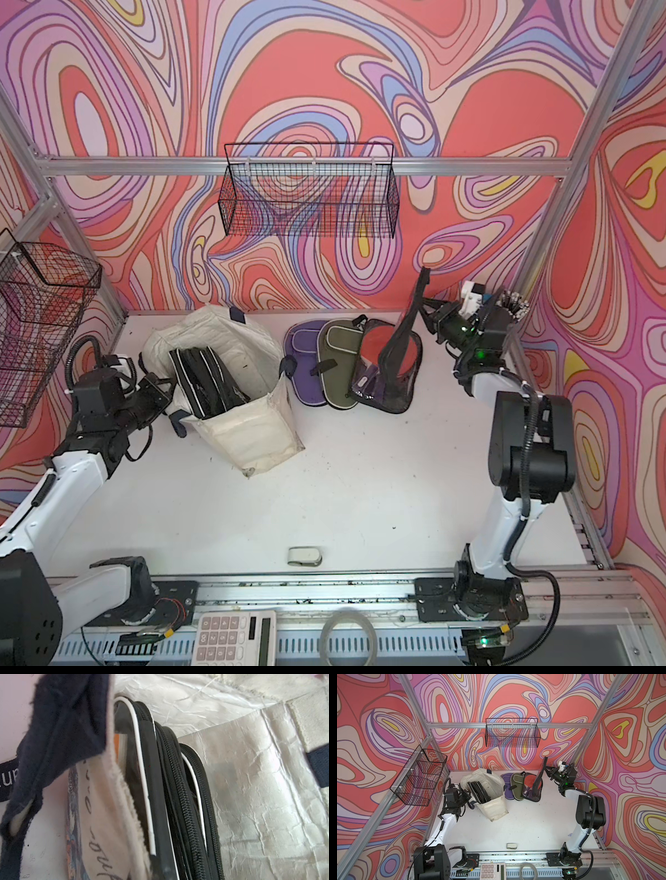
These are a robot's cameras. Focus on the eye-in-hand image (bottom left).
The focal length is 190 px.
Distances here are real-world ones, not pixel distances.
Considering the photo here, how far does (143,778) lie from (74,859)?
119 mm

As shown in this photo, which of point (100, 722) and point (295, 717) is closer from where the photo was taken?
point (100, 722)

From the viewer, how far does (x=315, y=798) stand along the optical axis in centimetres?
20.9

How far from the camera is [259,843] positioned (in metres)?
0.26

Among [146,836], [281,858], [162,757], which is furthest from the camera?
[281,858]

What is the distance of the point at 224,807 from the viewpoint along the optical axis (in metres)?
0.27

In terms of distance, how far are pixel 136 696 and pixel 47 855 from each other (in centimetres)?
19.2

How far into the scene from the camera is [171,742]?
148 mm

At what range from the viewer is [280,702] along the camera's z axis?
180 mm

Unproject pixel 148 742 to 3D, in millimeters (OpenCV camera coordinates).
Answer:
(-12, -22, 127)

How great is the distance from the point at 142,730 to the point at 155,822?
0.184 ft

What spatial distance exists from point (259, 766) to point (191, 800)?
0.379 feet

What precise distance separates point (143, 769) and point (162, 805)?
0.03 metres

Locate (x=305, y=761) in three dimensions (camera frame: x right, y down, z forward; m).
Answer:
(0.131, -0.015, 0.199)

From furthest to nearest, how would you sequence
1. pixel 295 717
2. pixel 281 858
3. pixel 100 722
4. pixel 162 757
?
pixel 281 858
pixel 295 717
pixel 162 757
pixel 100 722

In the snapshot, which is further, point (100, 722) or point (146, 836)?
point (146, 836)

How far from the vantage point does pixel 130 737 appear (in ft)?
0.42

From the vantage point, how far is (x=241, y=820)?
262 mm

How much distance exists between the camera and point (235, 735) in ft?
0.73

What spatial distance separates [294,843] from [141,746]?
0.681 ft

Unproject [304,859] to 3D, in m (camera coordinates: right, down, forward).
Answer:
(0.146, 0.080, 0.232)

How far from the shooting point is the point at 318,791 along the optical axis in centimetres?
20.5

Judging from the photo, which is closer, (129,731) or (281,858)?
(129,731)
